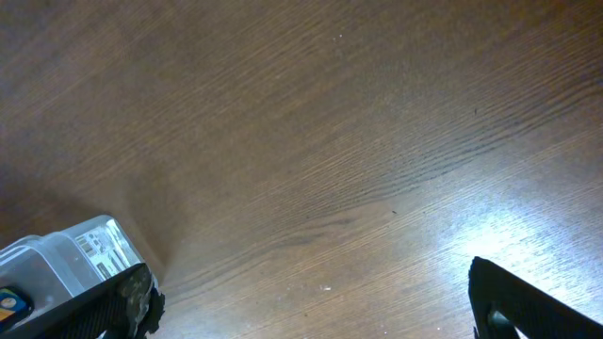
- Do I correct left or right to get aligned with the container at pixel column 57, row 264?
- left
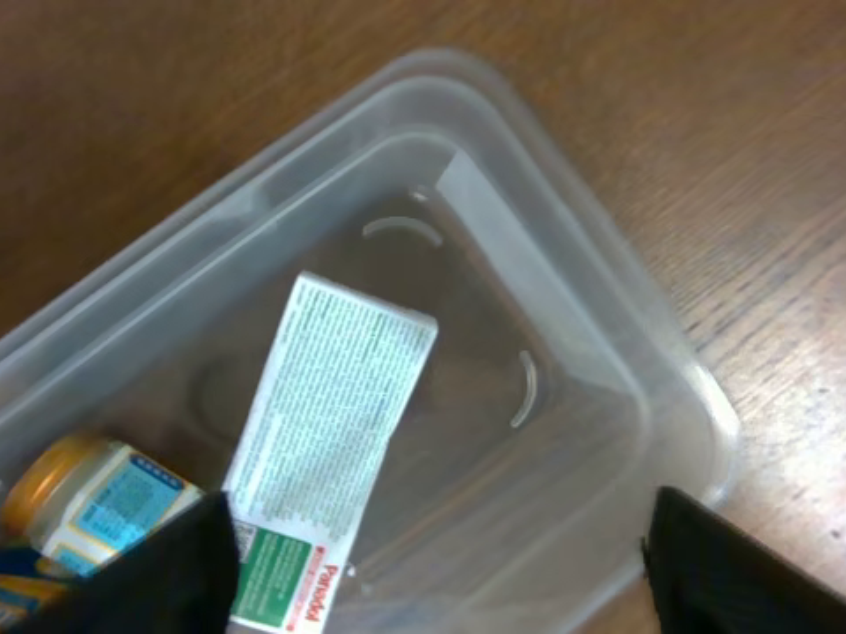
- Do I correct left or right to get aligned with the small bottle at pixel column 96, row 493?
- left
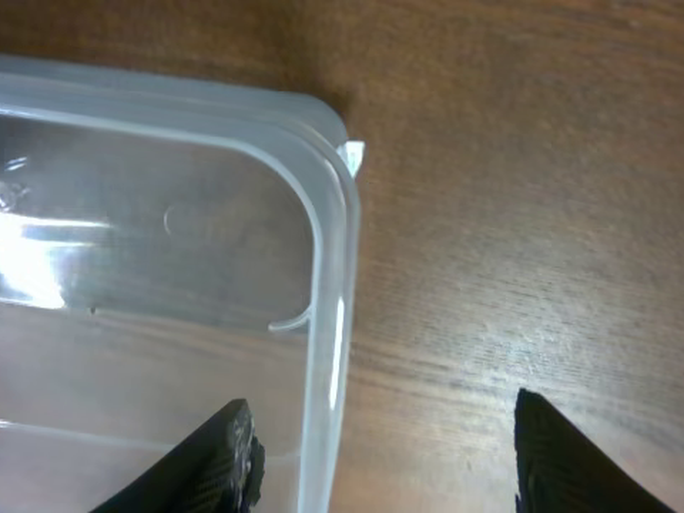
- Do I correct left or right to get aligned with the container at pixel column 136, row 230?
- left
